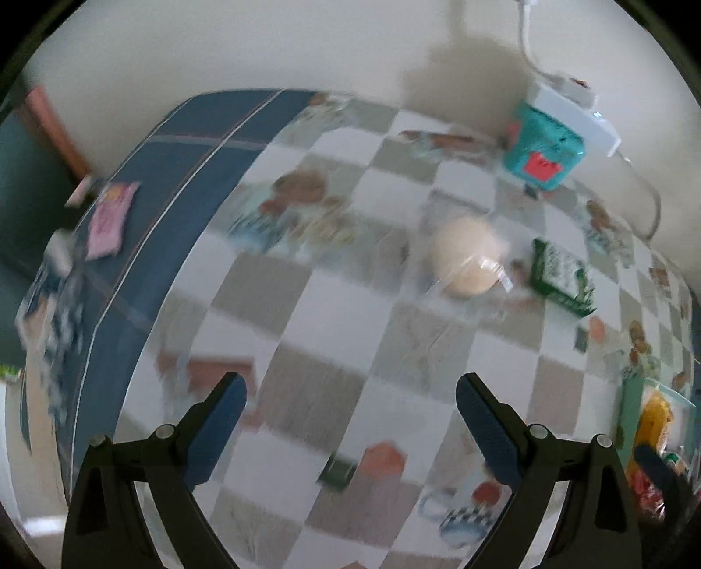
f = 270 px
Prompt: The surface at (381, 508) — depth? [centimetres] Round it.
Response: 14 cm from the camera.

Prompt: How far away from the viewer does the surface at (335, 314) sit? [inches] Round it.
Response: Looks like 8 in.

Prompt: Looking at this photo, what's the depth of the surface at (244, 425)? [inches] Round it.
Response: 6 in or so.

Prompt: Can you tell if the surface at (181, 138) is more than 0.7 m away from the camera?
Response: nope

